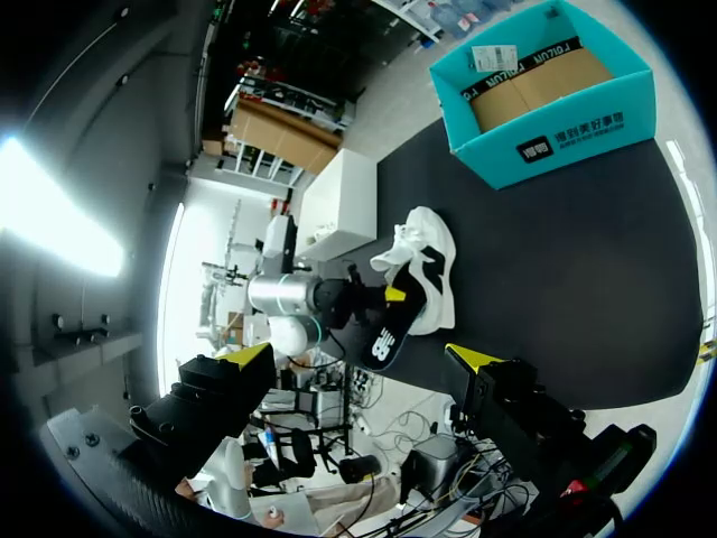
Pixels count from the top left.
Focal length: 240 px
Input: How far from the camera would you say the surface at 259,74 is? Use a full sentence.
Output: The depth of the surface at 259,74 is 235 cm.
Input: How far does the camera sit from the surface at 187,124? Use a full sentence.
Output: From the lens, the surface at 187,124 is about 306 cm away.
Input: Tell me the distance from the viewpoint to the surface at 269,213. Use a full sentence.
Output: The surface at 269,213 sits 495 cm from the camera.
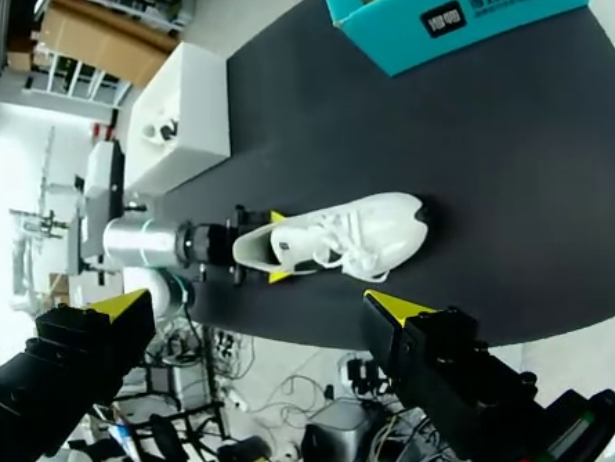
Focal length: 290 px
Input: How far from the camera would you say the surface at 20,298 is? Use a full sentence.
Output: The depth of the surface at 20,298 is 91 cm.
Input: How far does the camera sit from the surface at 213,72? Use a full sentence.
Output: From the lens, the surface at 213,72 is about 64 cm away.
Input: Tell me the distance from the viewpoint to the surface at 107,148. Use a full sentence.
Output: The surface at 107,148 sits 148 cm from the camera.
